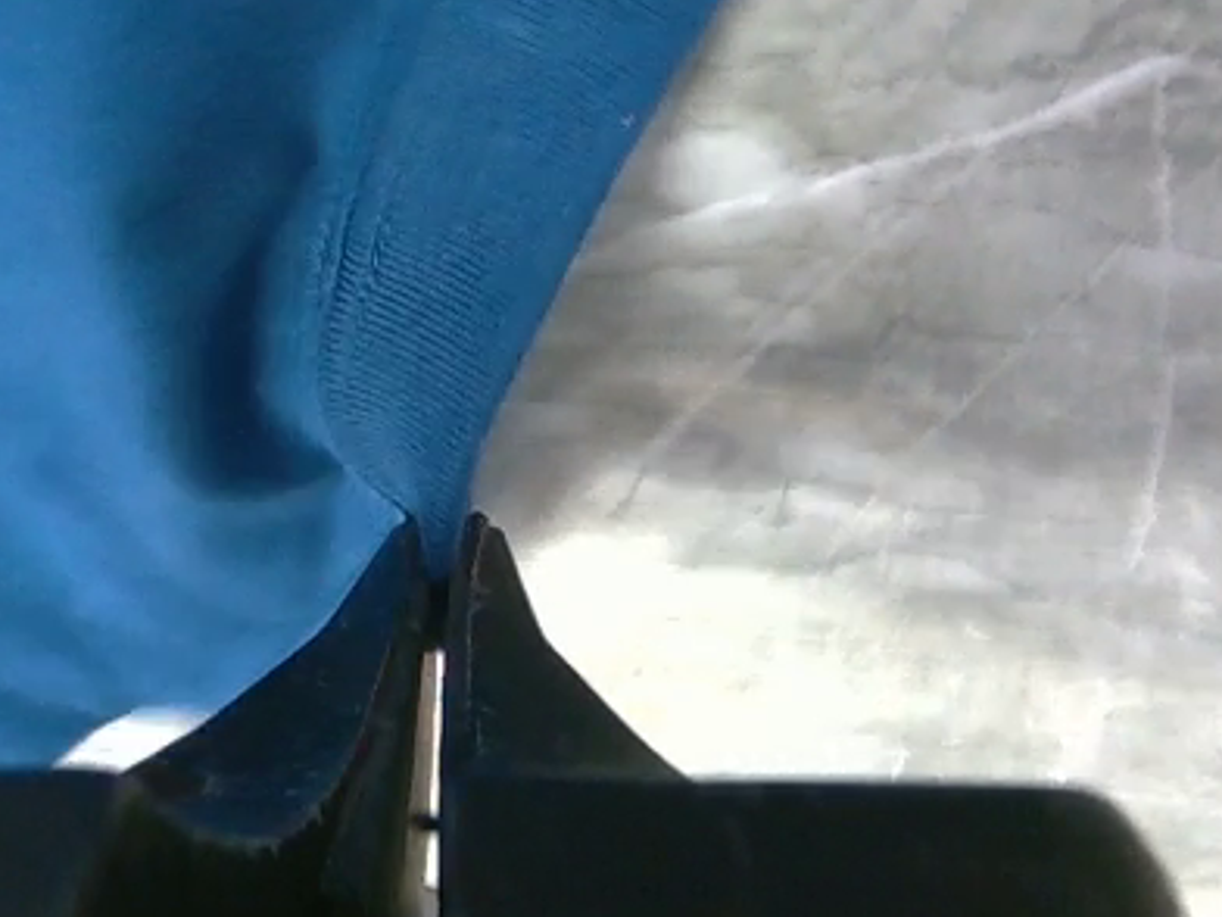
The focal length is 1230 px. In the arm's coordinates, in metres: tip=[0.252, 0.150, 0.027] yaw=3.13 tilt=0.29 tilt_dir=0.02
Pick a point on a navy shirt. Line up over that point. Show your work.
Navy shirt: pixel (437, 247)
Spot straight below the gripper: (472, 486)
Error right in the picture ~ -0.004 m
Error up in the picture ~ 0.036 m
Picture right, in the arm's axes = (cos(yaw), sin(yaw)) = (cos(3.13), sin(3.13)) = (-1.000, 0.012)
Picture up, in the arm's axes = (-sin(yaw), cos(yaw)) = (-0.012, -1.000)
Move = error right * picture right + error up * picture up = -0.004 * (-1.000, 0.012) + 0.036 * (-0.012, -1.000) = (0.004, -0.036) m
New position = tip + move = (0.252, 0.150) + (0.004, -0.036) = (0.256, 0.114) m
Distance to move = sqrt(0.004**2 + (-0.036)**2) = 0.036 m
Already lined up (within 0.02 m)? 0.036 >= 0.02, so no
